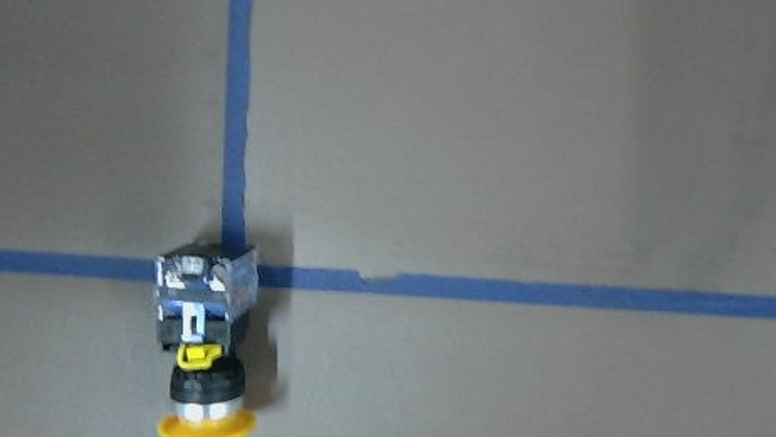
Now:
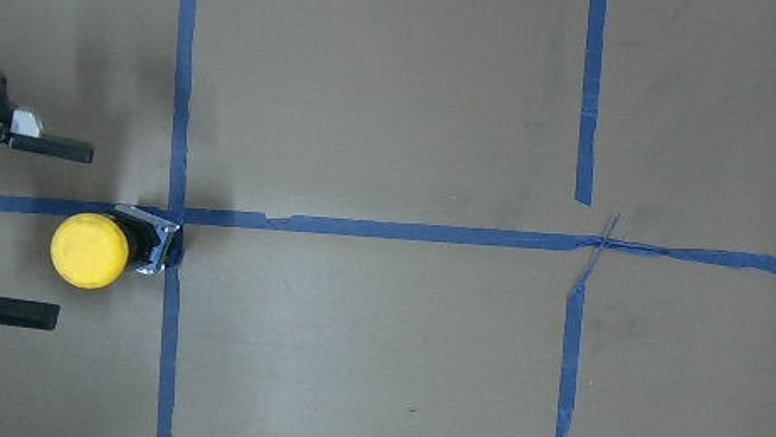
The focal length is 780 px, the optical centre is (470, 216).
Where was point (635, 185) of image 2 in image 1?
out of view
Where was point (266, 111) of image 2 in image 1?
[358, 125]
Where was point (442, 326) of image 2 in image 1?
[610, 425]
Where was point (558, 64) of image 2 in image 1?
out of view
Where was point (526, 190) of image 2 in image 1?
[735, 237]
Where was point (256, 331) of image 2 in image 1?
[348, 433]
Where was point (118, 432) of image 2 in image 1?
out of view
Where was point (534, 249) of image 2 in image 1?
[744, 319]
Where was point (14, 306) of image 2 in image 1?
moved
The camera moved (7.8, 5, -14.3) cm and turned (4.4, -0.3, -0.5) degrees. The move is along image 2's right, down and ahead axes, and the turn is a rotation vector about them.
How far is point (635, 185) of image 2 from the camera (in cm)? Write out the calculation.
Match in image 1: out of view, so can't triangulate
Estimated depth ≈ 46.2 cm
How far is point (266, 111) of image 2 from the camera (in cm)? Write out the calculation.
Match in image 1: (358, 125)
Lens distortion: small
Corrected for the turn = (358, 125) rotated by (-4.4, 0.3, 0.5) degrees = (363, 184)
Disparity in x = 363 - 266 = 97 px
Pixels from centre = 363 - 470 = -107 px
Depth = (focal length * move right - pixels from centre * move ahead) / disparity = (780 * 7.8 - (-107) * (-14.3)) / 97 = (6084 - 1530.1) / 97 = 4553.9 / 97 = 46.9 cm
